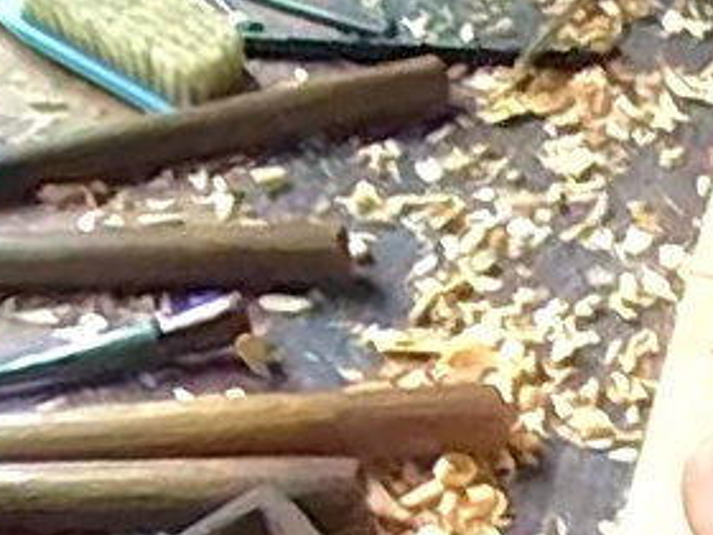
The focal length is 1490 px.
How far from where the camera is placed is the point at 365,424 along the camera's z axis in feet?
1.28

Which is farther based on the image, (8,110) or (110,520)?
(8,110)

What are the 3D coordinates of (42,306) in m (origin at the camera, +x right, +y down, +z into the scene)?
(-0.093, 0.012, 0.450)

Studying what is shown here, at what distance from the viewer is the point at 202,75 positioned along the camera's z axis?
511mm

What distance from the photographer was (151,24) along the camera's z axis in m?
0.51

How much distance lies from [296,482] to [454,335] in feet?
0.28

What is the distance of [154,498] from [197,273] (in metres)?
0.10

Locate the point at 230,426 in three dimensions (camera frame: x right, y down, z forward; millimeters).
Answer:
(-33, 42, 392)

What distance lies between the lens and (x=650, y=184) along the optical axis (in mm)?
489

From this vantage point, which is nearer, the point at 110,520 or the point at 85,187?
the point at 110,520

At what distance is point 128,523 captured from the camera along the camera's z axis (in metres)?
0.38

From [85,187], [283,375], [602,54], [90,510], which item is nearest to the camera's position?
[90,510]

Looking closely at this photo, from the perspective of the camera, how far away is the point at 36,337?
0.44 m

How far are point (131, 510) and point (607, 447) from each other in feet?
0.42

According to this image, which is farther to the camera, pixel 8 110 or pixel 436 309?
pixel 8 110

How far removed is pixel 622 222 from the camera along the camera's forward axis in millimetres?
475

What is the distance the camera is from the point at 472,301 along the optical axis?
448 mm

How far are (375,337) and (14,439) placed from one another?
10.7 cm

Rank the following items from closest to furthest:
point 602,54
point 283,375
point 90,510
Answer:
point 90,510 → point 283,375 → point 602,54

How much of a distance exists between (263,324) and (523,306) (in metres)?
0.08

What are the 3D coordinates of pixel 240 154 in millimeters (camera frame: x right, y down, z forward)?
(-38, -37, 503)

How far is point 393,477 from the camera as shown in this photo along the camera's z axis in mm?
395

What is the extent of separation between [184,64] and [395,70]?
0.07 meters
